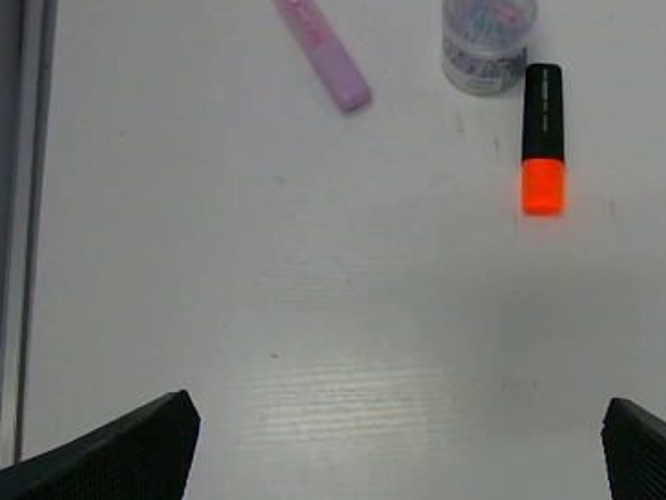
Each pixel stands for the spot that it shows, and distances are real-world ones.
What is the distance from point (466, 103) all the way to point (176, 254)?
214mm

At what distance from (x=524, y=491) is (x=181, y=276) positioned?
0.249m

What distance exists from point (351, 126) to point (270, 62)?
7.3 cm

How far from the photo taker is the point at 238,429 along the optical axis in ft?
1.405

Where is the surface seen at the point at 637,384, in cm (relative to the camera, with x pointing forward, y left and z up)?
(40.7, -18.3, -8.0)

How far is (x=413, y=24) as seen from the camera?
505 mm

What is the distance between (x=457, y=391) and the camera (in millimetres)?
419

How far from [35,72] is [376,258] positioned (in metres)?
0.284

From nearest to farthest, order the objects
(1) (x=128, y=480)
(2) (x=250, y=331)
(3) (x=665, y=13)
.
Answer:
(1) (x=128, y=480) → (2) (x=250, y=331) → (3) (x=665, y=13)

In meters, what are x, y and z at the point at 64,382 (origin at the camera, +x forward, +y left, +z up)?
(0.451, 0.162, -0.082)

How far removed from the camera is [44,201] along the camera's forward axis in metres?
0.493

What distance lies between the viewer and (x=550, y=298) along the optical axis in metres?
0.431

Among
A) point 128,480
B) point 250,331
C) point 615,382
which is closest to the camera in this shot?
point 128,480

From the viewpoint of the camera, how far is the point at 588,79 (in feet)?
1.565

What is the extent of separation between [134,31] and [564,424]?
39.0cm

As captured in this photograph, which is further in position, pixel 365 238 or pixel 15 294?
pixel 15 294

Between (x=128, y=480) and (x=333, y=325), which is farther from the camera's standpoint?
(x=333, y=325)

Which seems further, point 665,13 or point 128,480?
point 665,13

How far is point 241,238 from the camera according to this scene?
468mm

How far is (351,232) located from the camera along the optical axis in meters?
0.461

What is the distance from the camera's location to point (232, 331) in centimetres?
44.9

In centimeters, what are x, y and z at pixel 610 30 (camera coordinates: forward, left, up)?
(48.8, -19.1, 15.2)

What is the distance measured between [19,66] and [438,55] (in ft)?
1.015
